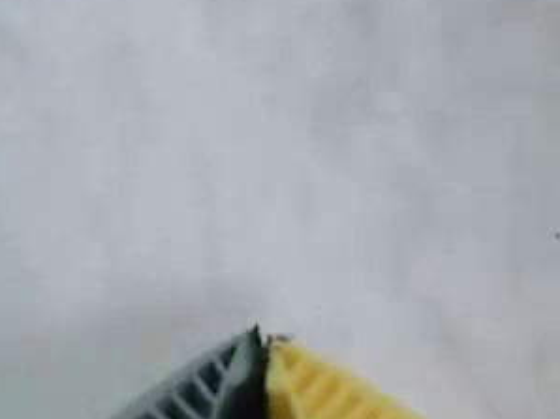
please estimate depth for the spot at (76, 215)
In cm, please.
15.3 centimetres
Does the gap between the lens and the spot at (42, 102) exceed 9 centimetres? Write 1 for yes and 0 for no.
1
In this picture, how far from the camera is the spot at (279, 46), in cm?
15.5 centimetres
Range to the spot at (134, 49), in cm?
15.8 centimetres
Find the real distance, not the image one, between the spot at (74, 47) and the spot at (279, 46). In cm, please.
3.8 centimetres
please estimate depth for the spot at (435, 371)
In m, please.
0.140 metres
